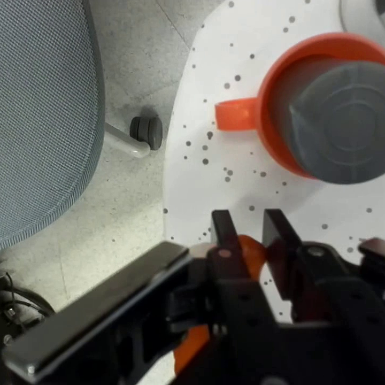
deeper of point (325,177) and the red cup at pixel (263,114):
the red cup at pixel (263,114)
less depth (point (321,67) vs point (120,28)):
point (321,67)
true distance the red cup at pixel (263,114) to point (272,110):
0.6 cm
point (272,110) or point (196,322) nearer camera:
point (196,322)
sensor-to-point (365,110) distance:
12.8 cm
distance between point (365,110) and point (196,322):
8.6 cm
